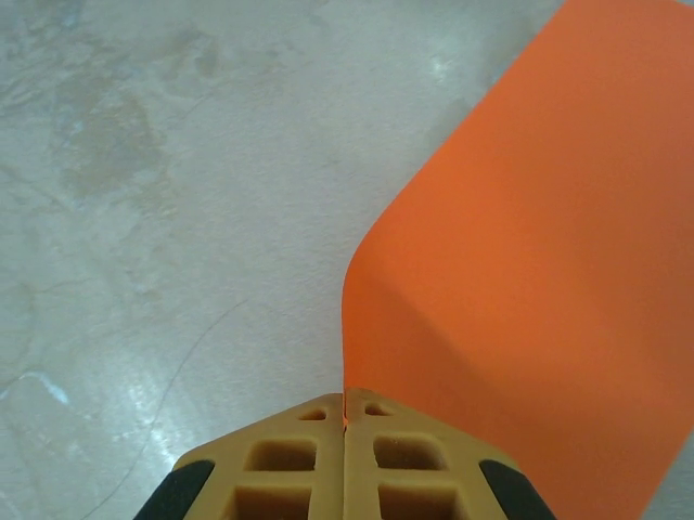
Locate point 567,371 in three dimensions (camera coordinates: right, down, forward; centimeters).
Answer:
(6.1, 3.1, 11.6)

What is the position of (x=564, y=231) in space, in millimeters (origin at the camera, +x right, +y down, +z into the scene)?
(66, -8, 127)

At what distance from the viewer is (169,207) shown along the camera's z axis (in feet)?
0.517

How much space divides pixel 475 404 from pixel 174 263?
0.355 feet

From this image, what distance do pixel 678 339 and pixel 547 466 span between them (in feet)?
0.163

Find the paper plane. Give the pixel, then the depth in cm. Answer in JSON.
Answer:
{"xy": [542, 249], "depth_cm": 12.7}

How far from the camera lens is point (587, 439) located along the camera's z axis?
11.0 cm

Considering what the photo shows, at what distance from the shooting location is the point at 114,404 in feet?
0.445

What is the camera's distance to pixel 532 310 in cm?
12.2

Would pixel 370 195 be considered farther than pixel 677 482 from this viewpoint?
Yes

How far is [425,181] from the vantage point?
145 millimetres

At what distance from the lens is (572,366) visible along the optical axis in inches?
4.56

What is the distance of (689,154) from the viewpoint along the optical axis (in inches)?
5.12

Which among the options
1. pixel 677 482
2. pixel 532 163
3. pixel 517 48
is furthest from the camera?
pixel 517 48

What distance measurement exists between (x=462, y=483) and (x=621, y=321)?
0.086m

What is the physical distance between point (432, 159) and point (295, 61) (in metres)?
0.072

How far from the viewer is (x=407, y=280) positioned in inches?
5.21

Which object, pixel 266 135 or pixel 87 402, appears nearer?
pixel 87 402
